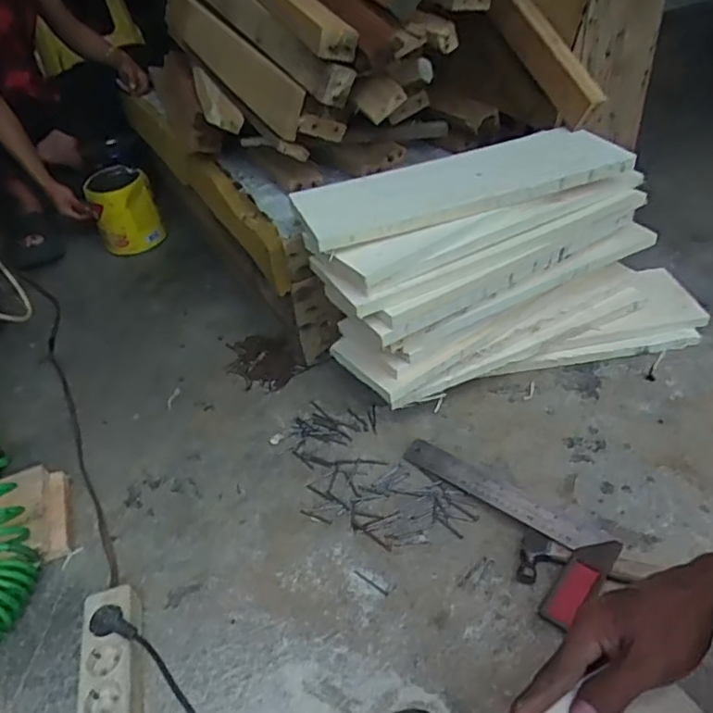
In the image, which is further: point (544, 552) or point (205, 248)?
point (205, 248)

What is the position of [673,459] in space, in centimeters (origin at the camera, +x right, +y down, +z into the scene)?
(41.2, 13.4, 77.2)

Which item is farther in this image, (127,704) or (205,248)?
(205,248)

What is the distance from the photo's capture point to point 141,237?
4.285 feet

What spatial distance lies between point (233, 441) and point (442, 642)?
1.372 ft

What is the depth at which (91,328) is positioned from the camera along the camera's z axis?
1.16m

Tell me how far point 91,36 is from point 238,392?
98.5 cm

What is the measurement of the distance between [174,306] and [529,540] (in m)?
0.78

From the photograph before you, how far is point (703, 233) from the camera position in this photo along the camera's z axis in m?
1.09

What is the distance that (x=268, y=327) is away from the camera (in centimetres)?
107.1

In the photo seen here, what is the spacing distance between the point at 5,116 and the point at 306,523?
44.43 inches

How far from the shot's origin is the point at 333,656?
0.65 meters

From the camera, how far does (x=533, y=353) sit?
2.955ft

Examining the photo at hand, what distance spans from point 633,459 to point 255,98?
2.536 feet

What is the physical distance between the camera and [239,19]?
3.214ft

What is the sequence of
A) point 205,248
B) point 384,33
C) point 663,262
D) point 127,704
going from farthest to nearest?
point 205,248, point 663,262, point 384,33, point 127,704

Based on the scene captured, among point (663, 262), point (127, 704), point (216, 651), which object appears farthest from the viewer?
point (663, 262)

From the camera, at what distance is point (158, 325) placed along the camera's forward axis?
3.705ft

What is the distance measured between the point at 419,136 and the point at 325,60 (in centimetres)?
28.5

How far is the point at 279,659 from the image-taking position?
65.7cm

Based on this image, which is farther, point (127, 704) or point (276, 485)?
point (276, 485)

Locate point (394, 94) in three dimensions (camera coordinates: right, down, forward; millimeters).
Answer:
(55, -371, 845)

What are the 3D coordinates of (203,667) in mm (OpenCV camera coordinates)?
(-170, 345, 660)
